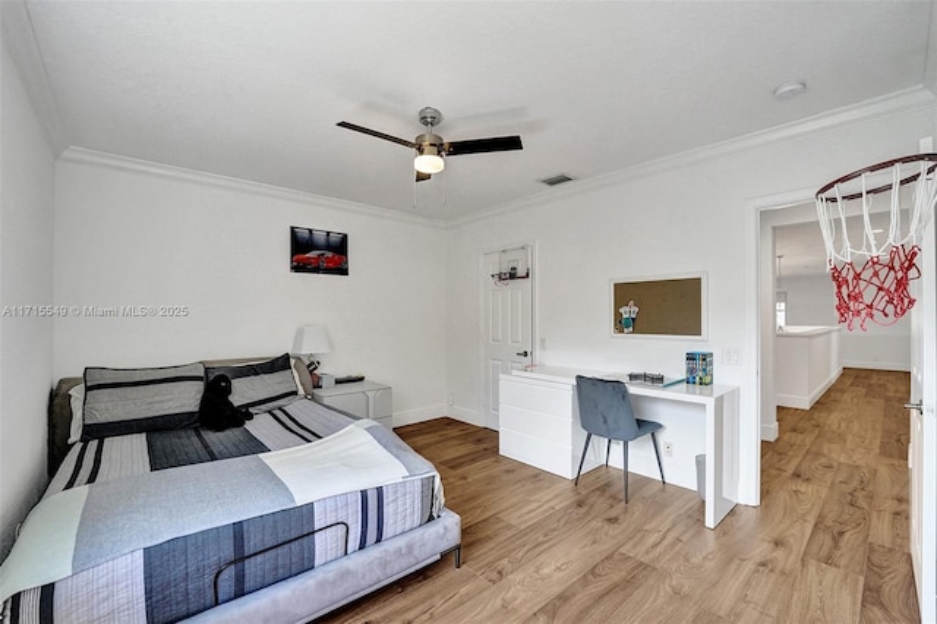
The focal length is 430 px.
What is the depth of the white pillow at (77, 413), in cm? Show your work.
Edges: (76, 385), (75, 442)
Physical size ≈ 37.0 cm
Size in pixels = √((76 − 75)² + (442 − 385)²) = 57 px
Distance from the camera = focal length × physical size ÷ size in pixels = 430 × 37.0 ÷ 57 = 279.1 cm
